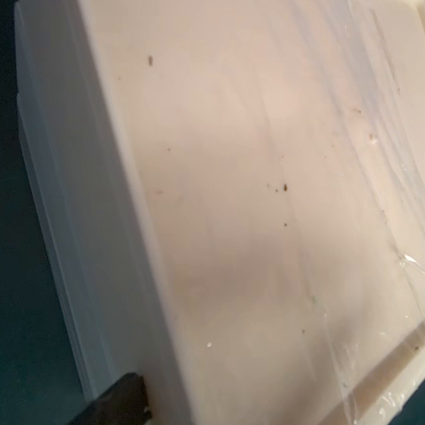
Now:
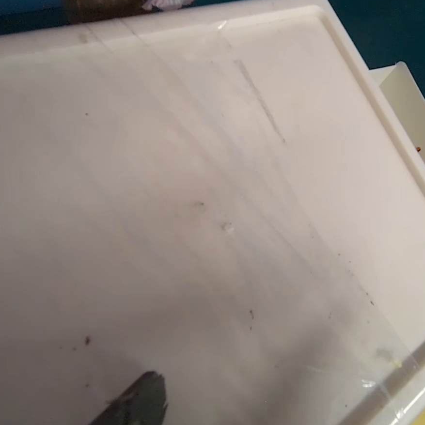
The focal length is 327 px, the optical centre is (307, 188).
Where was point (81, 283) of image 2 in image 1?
[285, 133]
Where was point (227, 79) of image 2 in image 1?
[371, 23]
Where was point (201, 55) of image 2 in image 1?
out of view
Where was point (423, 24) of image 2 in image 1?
hidden
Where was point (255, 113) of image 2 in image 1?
[386, 59]
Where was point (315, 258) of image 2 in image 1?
[417, 188]
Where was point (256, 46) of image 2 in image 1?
[387, 7]
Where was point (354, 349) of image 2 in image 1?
out of view
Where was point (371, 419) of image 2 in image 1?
out of view
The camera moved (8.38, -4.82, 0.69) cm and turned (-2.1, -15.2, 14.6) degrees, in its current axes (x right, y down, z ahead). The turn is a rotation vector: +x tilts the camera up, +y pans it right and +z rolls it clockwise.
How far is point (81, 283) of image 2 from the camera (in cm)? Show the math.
In image 1: (285, 133)
Lens distortion: small, but non-square pixels can throw off triangulation
Estimated depth ≈ 9.8 cm
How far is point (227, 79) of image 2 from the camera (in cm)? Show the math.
In image 1: (371, 23)
Lens distortion: small, but non-square pixels can throw off triangulation
Estimated depth ≈ 13.8 cm
